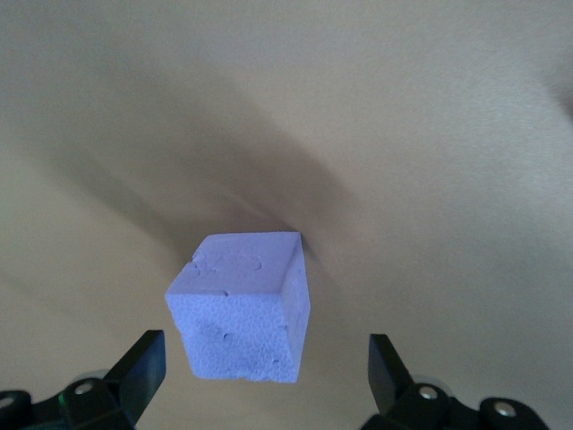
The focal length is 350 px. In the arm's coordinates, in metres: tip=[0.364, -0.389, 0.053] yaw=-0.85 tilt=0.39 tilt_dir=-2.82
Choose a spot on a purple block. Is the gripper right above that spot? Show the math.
Purple block: pixel (239, 304)
Spot straight below the gripper: (267, 350)
Error right in the image ≈ -0.011 m
Error up in the image ≈ 0.028 m
Image right, in the arm's axes = (cos(yaw), sin(yaw)) = (cos(-0.85), sin(-0.85)) = (0.660, -0.751)
Image up, in the arm's axes = (-sin(yaw), cos(yaw)) = (0.751, 0.660)
Move = error right × image right + error up × image up = -0.011 × (0.660, -0.751) + 0.028 × (0.751, 0.660) = (0.014, 0.027) m
Goal = tip + move = (0.364, -0.389) + (0.014, 0.027) = (0.378, -0.362) m
Distance to move = √(0.014² + 0.027²) = 0.030 m
Lined up (within 0.02 m)? 0.030 ≥ 0.02, so no
